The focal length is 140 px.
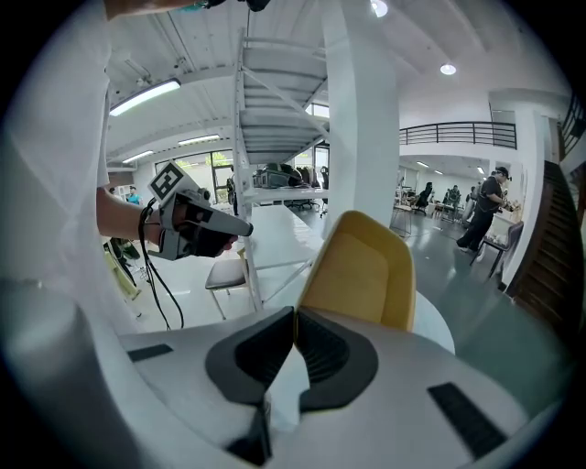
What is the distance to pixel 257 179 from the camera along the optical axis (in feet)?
6.045

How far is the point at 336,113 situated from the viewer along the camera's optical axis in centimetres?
48.4

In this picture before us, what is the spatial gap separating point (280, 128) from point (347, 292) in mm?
990

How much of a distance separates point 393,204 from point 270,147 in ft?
3.890

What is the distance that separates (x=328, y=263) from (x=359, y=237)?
0.060m

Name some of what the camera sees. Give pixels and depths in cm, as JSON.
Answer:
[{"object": "container", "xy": [362, 274], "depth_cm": 16.2}]

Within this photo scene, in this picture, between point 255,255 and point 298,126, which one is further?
point 255,255

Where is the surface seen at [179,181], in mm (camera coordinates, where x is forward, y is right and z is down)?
(173, -185, -86)

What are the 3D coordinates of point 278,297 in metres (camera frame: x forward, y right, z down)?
(1.204, -0.150, 0.564)

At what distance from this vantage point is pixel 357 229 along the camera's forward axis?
16.9cm

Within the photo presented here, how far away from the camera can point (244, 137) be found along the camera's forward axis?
2.818 feet

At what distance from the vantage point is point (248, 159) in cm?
165.4

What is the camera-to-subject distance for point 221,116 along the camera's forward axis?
259.6 cm

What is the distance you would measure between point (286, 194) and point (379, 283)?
25.12 inches

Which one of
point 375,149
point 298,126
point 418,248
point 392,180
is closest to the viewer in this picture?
point 375,149

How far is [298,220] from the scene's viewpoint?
1.698 meters

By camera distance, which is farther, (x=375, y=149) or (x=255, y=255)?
(x=255, y=255)

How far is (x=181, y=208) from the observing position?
0.180 metres
